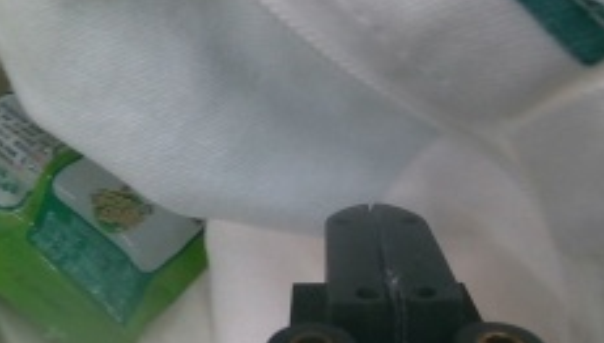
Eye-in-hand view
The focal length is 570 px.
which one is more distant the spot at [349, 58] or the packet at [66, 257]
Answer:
the packet at [66, 257]
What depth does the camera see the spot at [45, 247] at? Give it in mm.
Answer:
174 millimeters
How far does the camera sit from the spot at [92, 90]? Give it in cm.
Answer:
12.5 centimeters
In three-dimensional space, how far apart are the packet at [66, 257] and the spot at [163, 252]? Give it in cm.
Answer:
3.1 centimeters
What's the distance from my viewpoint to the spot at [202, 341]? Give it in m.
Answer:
0.165 meters
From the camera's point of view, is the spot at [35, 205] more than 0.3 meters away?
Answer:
nope
